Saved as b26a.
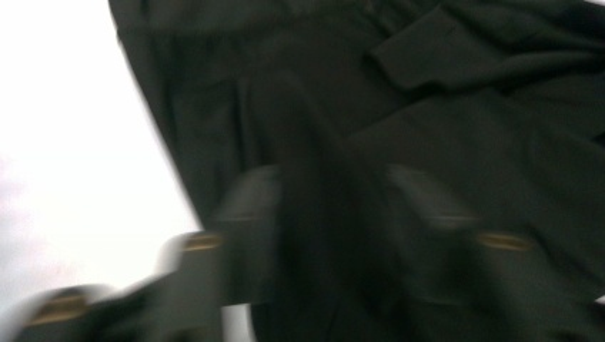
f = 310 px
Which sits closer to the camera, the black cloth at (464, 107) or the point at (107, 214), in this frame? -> point at (107, 214)
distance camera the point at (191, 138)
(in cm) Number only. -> 16.0
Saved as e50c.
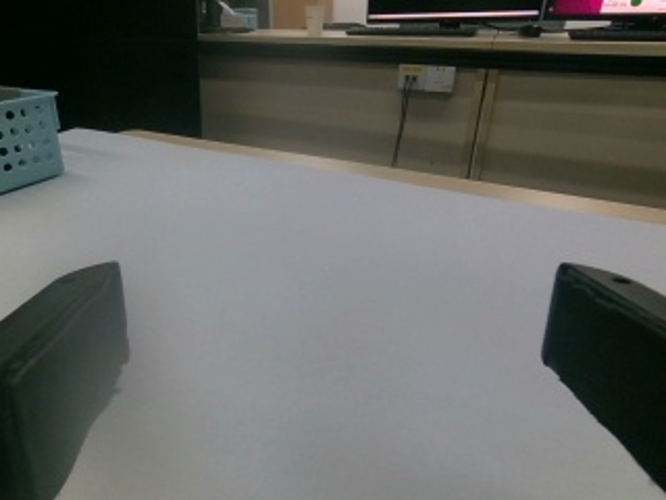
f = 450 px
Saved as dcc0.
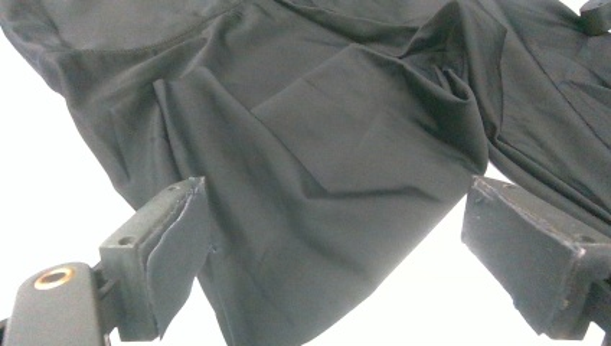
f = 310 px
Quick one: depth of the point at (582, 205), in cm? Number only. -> 18.2
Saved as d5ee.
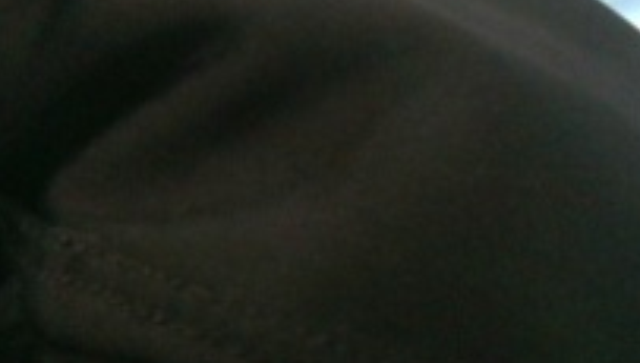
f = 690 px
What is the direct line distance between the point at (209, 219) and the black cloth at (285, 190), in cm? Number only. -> 0.8
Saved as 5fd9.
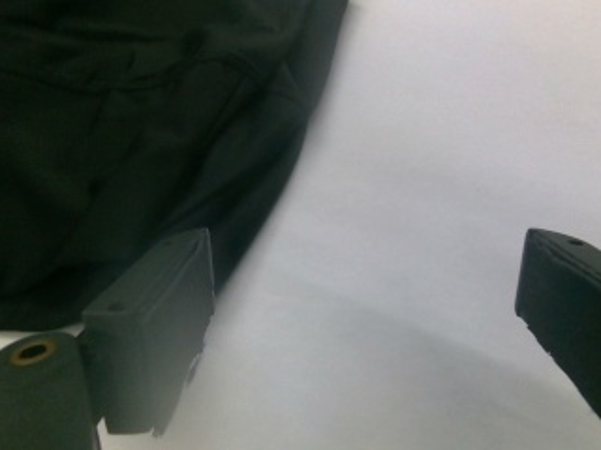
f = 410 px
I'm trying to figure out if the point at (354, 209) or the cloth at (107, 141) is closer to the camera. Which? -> point at (354, 209)
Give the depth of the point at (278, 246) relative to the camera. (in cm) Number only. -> 16.1
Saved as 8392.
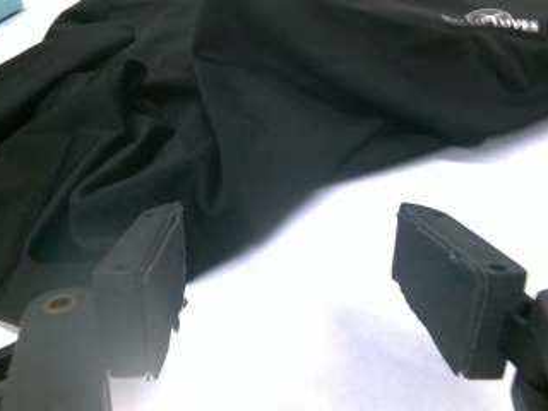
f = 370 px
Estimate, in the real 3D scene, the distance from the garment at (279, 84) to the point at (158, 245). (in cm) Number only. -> 13.4
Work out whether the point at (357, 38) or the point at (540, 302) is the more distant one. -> point at (357, 38)
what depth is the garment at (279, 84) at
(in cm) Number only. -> 18.9
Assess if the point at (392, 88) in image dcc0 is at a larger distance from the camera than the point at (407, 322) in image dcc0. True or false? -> true
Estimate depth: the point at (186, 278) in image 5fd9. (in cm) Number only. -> 8.3
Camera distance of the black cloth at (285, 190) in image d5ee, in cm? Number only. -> 6.7
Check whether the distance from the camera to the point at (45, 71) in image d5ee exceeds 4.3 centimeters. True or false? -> true
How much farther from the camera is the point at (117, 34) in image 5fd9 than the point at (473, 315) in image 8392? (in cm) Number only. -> 18.2
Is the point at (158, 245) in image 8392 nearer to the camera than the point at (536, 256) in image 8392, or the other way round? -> point at (158, 245) in image 8392
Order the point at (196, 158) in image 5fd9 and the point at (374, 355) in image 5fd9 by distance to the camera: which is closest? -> point at (374, 355) in image 5fd9
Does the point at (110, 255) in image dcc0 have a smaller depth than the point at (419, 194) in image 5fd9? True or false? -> true
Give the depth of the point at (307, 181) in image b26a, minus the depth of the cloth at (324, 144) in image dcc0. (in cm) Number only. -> -4.6
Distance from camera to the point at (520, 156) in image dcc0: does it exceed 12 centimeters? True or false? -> true
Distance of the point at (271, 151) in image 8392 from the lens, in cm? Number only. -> 16.9
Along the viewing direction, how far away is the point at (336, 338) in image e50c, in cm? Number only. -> 24.6
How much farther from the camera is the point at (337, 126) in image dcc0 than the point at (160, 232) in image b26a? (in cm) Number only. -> 6.0
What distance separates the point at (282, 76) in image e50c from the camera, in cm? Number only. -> 156.9
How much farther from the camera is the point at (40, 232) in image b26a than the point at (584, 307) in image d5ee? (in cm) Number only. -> 6.5
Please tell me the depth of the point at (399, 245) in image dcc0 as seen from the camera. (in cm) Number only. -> 16.2
